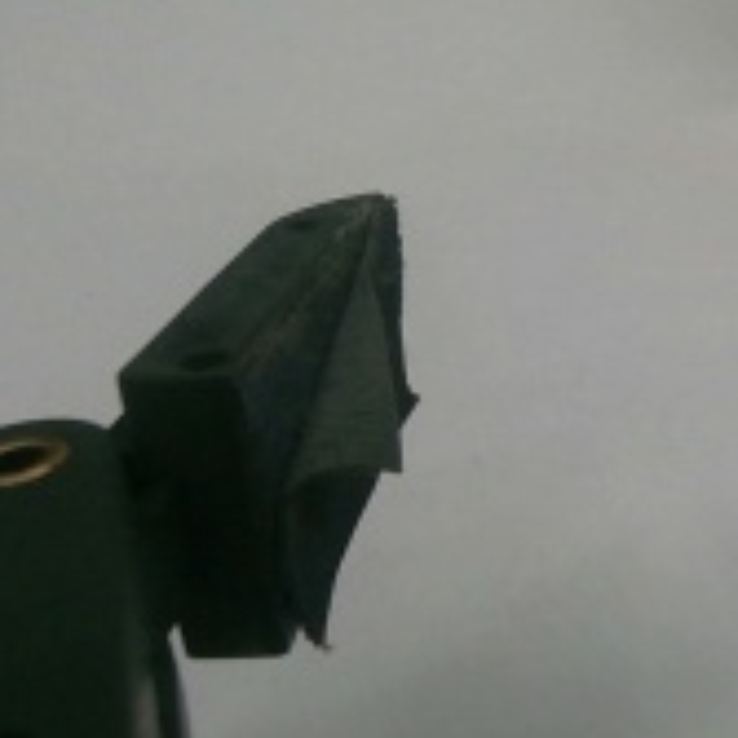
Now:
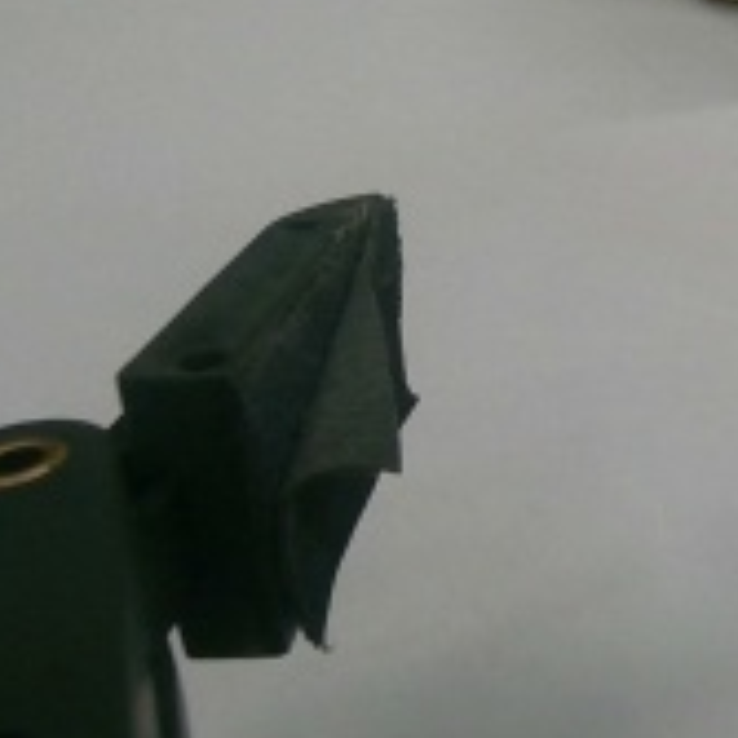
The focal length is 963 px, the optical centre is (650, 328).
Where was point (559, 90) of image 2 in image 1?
[664, 78]
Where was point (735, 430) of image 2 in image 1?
out of view
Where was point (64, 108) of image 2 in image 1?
[191, 73]
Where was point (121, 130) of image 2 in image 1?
[246, 97]
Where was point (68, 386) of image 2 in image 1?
hidden
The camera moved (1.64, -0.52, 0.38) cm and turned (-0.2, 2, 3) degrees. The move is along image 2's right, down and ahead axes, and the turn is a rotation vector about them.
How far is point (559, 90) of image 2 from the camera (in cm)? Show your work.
Same point in image 1: (664, 78)
Lens distortion: small
With the camera's turn undone = (664, 78) rotated by (0.2, -2, -3) degrees = (617, 75)
Disparity in x = 617 − 559 = 58 px
Pixels from centre = 617 − 650 = -33 px
Depth = (focal length × move right − pixels from centre × move ahead) ÷ disparity = (963 × 1.64 − (-33) × 0.38) ÷ 58 = (1579.32 − (-12.54)) ÷ 58 = 1591.86 ÷ 58 = 27.4 cm
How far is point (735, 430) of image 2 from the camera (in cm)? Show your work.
Same point in image 1: out of view, so can't triangulate
Depth by eye ≈ 18.8 cm
